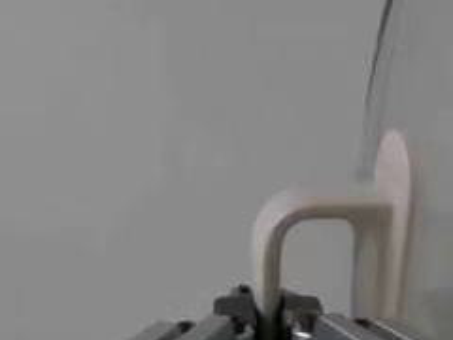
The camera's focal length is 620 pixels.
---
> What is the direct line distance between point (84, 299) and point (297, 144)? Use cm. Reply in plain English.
Point (84, 299) and point (297, 144) sit about 31 centimeters from each other.
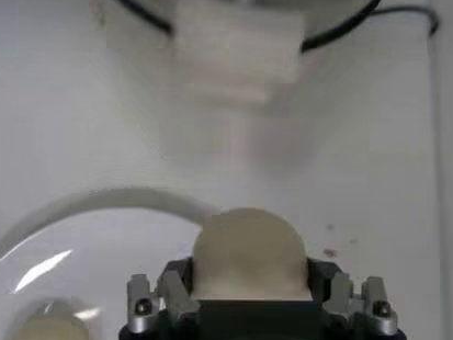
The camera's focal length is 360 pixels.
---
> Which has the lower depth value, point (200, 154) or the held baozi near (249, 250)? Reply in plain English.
Of point (200, 154) and the held baozi near (249, 250), the lower depth value goes to the held baozi near (249, 250).
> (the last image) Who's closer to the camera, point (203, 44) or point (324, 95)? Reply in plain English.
Of point (324, 95) and point (203, 44), the one nearer the lens is point (203, 44).
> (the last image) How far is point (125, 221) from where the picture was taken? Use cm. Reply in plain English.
The estimated depth of point (125, 221) from the camera is 36 centimeters.
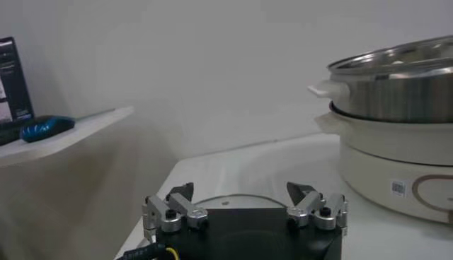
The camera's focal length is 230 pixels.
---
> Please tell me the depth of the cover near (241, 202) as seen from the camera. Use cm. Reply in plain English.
Relative to the camera, the cover near (241, 202) sits at a depth of 46 centimeters.
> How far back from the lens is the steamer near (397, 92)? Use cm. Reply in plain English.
The image puts the steamer near (397, 92) at a depth of 28 centimeters.
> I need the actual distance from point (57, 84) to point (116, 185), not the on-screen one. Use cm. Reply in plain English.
The real-world distance between point (57, 84) and point (116, 185) is approximately 38 centimeters.
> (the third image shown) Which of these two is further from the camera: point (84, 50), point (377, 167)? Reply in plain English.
Between point (84, 50) and point (377, 167), the object deeper in the scene is point (84, 50).
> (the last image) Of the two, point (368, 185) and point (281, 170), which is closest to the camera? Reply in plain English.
Of point (281, 170) and point (368, 185), the one nearer the lens is point (368, 185).
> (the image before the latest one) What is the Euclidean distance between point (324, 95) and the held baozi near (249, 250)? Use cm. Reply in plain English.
The distance of point (324, 95) from the held baozi near (249, 250) is about 30 centimeters.
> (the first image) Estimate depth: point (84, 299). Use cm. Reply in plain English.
Point (84, 299) is at a depth of 73 centimeters.
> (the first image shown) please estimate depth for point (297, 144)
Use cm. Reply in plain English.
Measured from the camera, point (297, 144) is 65 centimeters away.
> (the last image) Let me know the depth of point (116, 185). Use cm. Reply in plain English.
The z-distance from the camera to point (116, 185) is 82 centimeters.
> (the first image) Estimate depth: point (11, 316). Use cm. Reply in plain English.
Along the camera's viewing axis, point (11, 316) is 75 centimeters out.
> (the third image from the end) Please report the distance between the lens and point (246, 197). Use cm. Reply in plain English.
Seen from the camera, point (246, 197) lies at a depth of 68 centimeters.
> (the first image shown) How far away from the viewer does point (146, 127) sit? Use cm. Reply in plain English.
Looking through the camera, point (146, 127) is about 66 centimeters away.
